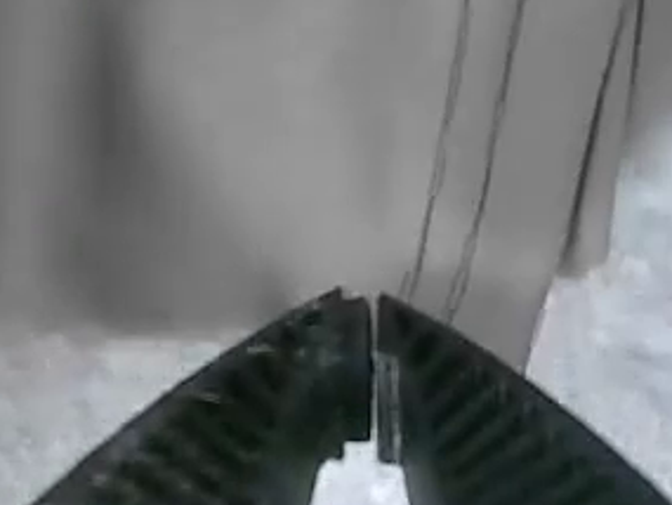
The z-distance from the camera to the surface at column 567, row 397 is 19.4 cm.
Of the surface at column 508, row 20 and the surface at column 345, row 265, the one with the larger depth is the surface at column 345, row 265.
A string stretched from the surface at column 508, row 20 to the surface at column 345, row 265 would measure 5.0 cm.
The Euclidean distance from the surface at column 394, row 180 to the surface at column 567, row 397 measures 6.1 cm.
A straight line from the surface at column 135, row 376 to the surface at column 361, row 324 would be 8.1 cm long.
